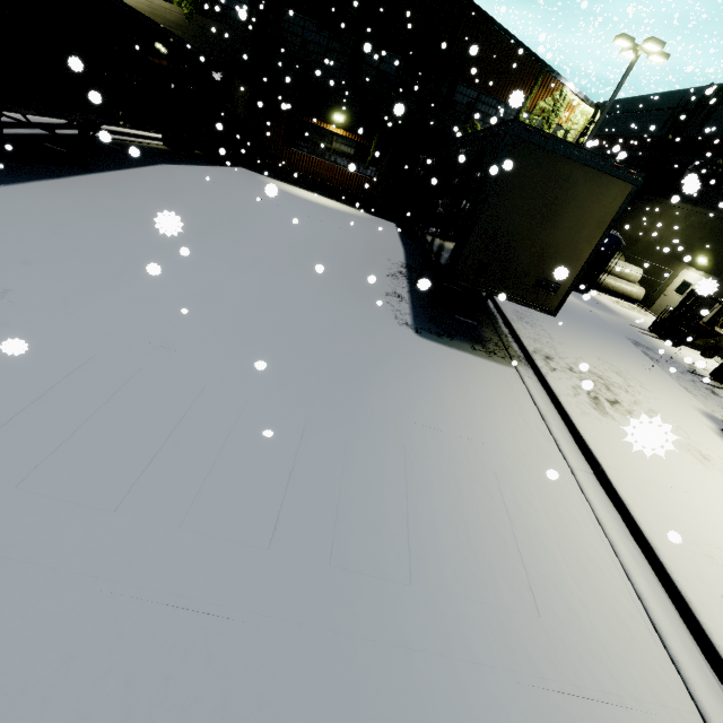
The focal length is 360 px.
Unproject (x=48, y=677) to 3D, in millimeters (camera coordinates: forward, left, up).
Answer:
(2295, 1990, -2004)

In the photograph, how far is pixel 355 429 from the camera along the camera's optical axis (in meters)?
5.01

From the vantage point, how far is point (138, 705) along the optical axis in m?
2.32

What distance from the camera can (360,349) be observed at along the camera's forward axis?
6852 mm

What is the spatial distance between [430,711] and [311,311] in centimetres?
619

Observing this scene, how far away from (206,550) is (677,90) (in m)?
34.0

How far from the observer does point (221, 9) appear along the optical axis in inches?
674

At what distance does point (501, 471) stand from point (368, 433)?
2050 mm

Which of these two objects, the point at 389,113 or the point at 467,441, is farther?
the point at 389,113

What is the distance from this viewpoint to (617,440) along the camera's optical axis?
6.65m

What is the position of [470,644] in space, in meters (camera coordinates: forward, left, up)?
(3.24, -0.98, -2.54)

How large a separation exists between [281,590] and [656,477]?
6327 mm

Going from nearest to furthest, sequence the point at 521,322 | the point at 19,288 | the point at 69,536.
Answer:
the point at 69,536
the point at 19,288
the point at 521,322

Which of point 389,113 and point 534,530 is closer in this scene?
point 534,530

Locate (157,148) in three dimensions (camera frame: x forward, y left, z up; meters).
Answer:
(15.96, 9.00, 9.40)

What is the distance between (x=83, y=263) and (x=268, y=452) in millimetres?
4982

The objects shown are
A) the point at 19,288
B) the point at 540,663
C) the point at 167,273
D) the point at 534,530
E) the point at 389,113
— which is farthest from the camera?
the point at 389,113

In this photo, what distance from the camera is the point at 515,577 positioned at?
394 centimetres

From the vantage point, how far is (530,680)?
10.3 feet

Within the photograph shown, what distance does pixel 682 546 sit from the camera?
4.84 metres

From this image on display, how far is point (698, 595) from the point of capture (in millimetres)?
4164

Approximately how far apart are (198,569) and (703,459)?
9.08 m

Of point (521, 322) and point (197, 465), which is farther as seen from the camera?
point (521, 322)
